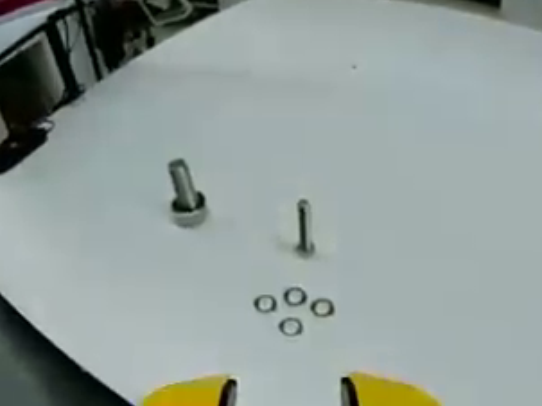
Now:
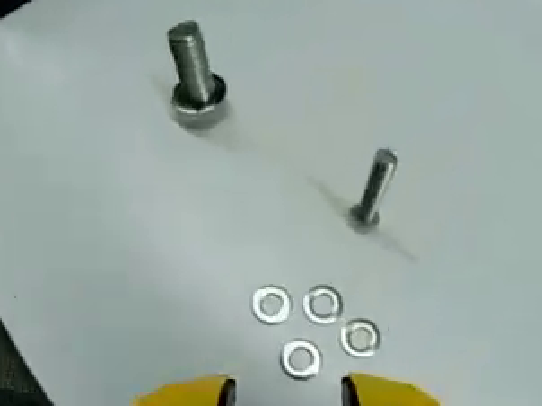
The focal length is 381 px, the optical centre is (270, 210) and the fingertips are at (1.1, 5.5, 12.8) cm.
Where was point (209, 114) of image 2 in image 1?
[197, 215]
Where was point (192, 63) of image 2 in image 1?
[184, 184]
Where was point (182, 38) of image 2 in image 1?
[176, 169]
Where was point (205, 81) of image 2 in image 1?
[192, 195]
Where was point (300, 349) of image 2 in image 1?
[285, 322]
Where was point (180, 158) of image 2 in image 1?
[181, 245]
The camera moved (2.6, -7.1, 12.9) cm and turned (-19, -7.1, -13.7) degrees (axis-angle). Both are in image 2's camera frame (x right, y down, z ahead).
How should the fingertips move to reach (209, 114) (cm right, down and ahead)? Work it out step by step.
Same point in image 1: (197, 215)
Lens distortion: small
Without the rotation = (197, 215) rotated by (19, 7.1, 13.7) degrees = (259, 74)
Shift in x = 259 - 209 = 50 px
Pixels from centre = 259 - 270 = -11 px
Depth = (focal length * move right - pixels from centre * move ahead) / shift = (381 * 2.6 - (-11) * 12.9) / 50 = (990.6 - (-141.9)) / 50 = 1132.5 / 50 = 22.6 cm
Right of the camera ~ -3.8 cm
Down from the camera ~ -5.9 cm
From the fingertips = (right, down, depth) - fingertips = (-3.8, -5.9, 22.6) - (1.1, 5.5, 12.8) = (-4.9, -11.4, 9.8) cm
Between the fingers? no
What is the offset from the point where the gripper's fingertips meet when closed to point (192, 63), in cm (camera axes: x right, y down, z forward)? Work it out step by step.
Same point in image 1: (184, 184)
Lens distortion: large, but it mostly cancels out here
Without the rotation = (184, 184) rotated by (19, 7.1, 13.7) degrees = (252, 36)
Shift in x = 252 - 192 = 60 px
Pixels from centre = 252 - 270 = -18 px
Depth = (focal length * move right - pixels from centre * move ahead) / shift = (381 * 2.6 - (-18) * 12.9) / 60 = (990.6 - (-232.2)) / 60 = 1222.8 / 60 = 20.4 cm
Right of the camera ~ -4.4 cm
Down from the camera ~ -8.4 cm
From the fingertips = (right, down, depth) - fingertips = (-4.4, -8.4, 20.4) - (1.1, 5.5, 12.8) = (-5.5, -13.9, 7.6) cm
Between the fingers? no
